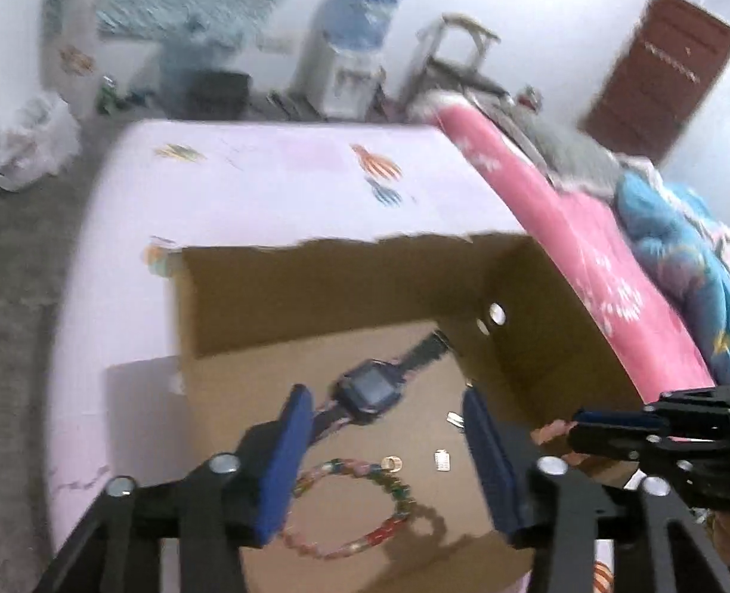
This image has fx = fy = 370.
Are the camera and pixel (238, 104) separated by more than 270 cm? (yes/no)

no

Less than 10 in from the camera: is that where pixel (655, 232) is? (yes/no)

no

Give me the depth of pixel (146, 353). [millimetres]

252 mm

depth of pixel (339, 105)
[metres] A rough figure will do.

1.66 m

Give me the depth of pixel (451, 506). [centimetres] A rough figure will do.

24 cm

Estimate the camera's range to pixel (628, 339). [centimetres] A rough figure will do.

40 cm

